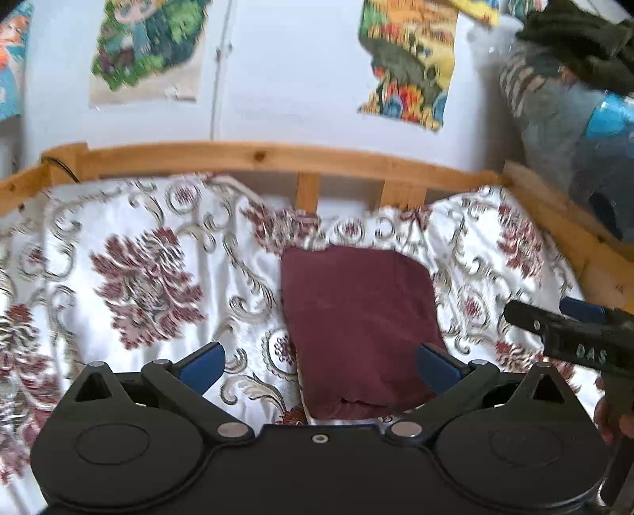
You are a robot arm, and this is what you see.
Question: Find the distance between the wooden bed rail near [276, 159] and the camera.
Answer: Approximately 54.4 cm.

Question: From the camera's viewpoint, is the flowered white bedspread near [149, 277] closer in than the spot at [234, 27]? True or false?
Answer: true

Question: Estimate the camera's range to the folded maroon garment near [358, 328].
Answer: Approximately 32.8 cm.

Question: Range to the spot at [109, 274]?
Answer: Roughly 29.4 cm.

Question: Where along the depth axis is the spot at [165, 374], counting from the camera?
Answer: Depth: 8.4 cm.

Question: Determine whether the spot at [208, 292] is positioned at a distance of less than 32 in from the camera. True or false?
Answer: true

